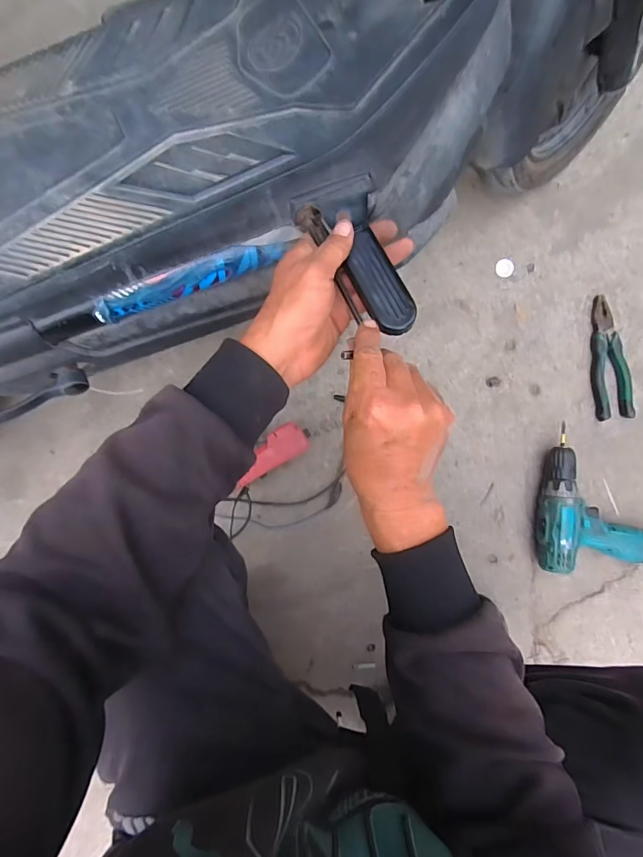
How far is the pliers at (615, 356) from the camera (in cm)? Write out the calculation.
Edge pixels: (596, 295), (611, 416)
True span across the line of sight ≈ 19.3 cm
Span in pixels = √((611 - 596)² + (416 - 295)²) = 122 px
Focal length ≈ 440 px
Depth = focal length × true span / span in pixels = 440 × 19.3 / 122 = 69.6 cm
